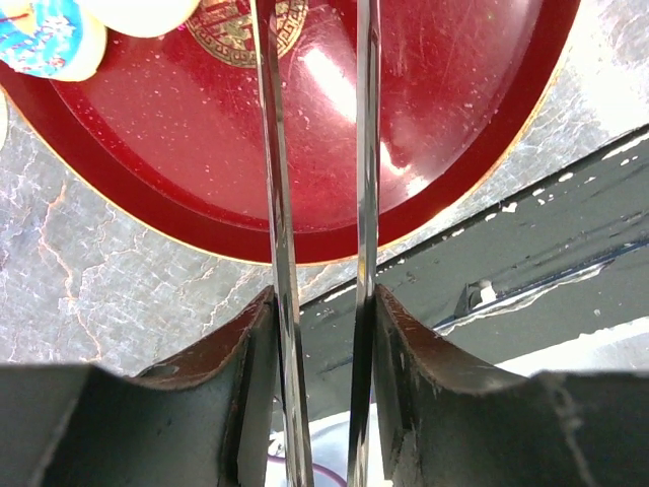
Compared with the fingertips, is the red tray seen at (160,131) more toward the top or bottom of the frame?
The red tray seen at (160,131) is nearer the top of the frame than the fingertips.
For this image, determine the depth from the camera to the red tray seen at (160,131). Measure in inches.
The red tray appears at a camera distance of 9.7 in.
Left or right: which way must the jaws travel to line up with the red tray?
For alignment with the red tray, the direction of travel is left.
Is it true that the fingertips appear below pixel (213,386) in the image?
No.
